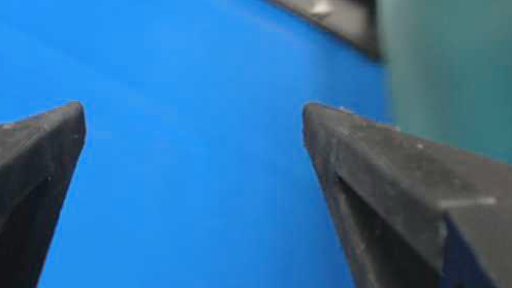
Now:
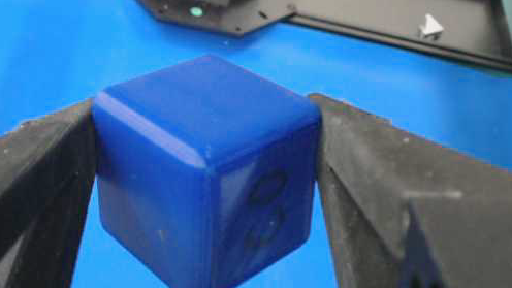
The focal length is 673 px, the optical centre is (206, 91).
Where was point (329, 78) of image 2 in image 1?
[231, 21]
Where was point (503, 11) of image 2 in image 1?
[378, 18]
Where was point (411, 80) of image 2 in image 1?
[298, 43]
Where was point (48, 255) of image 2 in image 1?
on the gripper
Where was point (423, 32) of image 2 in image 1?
[313, 11]
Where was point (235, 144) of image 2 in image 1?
out of view
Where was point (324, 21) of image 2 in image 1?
out of view
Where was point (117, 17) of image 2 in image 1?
out of view
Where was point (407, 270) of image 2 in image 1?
on the gripper
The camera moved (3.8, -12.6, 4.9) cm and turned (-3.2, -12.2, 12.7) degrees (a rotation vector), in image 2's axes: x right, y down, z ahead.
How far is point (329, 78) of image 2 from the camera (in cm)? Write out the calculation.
Same point in image 1: (231, 21)
Lens distortion: small
Corrected for the turn = (231, 21) rotated by (3.2, 12.2, -12.7) degrees = (356, -40)
Shift in y = -40 - 78 = -118 px
Pixels from centre = -40 - 91 = -131 px
Depth = (focal length * move down - pixels from centre * move ahead) / shift = (673 * (-12.6) - (-131) * 4.9) / (-118) = (-8479.8 - (-641.9)) / (-118) = -7837.9 / (-118) = 66.4 cm
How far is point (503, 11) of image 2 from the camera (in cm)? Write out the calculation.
Same point in image 1: (378, 18)
Lens distortion: small
Corrected for the turn = (378, 18) rotated by (3.2, 12.2, -12.7) degrees = (516, -84)
Shift in y = -84 - 11 = -95 px
Pixels from centre = -84 - 91 = -175 px
Depth = (focal length * move down - pixels from centre * move ahead) / shift = (673 * (-12.6) - (-175) * 4.9) / (-95) = (-8479.8 - (-857.5)) / (-95) = -7622.3 / (-95) = 80.2 cm
